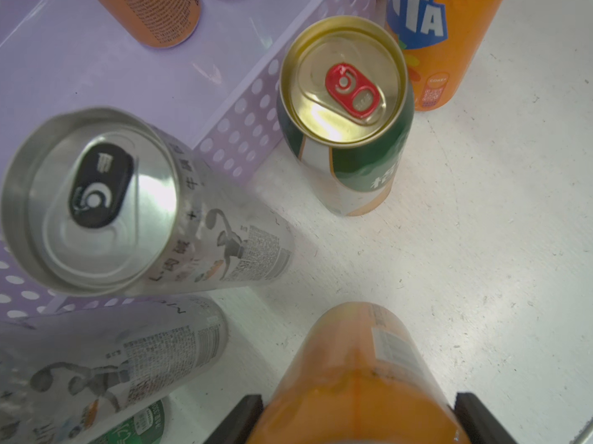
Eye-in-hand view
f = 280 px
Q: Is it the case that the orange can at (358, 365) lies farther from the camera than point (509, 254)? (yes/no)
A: No.
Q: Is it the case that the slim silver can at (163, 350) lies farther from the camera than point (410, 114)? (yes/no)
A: Yes.
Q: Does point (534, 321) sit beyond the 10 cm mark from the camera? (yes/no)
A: Yes.
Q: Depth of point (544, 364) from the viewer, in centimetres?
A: Approximately 18 cm.
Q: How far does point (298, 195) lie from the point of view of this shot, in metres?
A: Approximately 0.24 m.
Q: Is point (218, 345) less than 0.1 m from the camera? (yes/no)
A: No.
